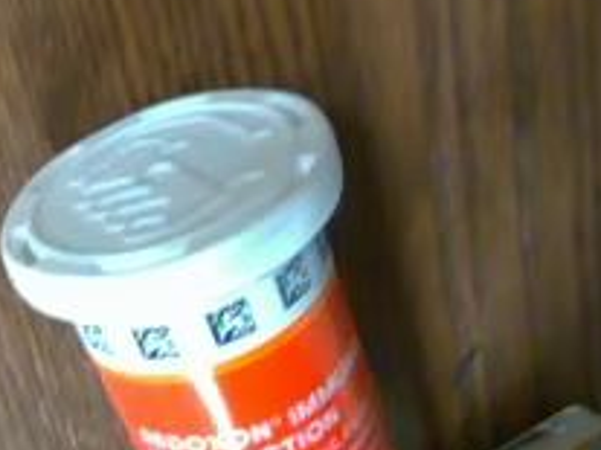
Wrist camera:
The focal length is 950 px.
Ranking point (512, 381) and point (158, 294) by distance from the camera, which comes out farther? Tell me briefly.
My answer is point (512, 381).
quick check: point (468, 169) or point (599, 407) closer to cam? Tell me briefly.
Point (468, 169), by the look of it.
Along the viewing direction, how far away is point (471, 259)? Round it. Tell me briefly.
Approximately 13 centimeters.
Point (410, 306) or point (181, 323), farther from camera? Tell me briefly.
It would be point (410, 306).
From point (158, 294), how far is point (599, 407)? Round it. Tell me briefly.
They're about 9 centimeters apart.
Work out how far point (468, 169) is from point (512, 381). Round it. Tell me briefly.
I get 4 centimeters.
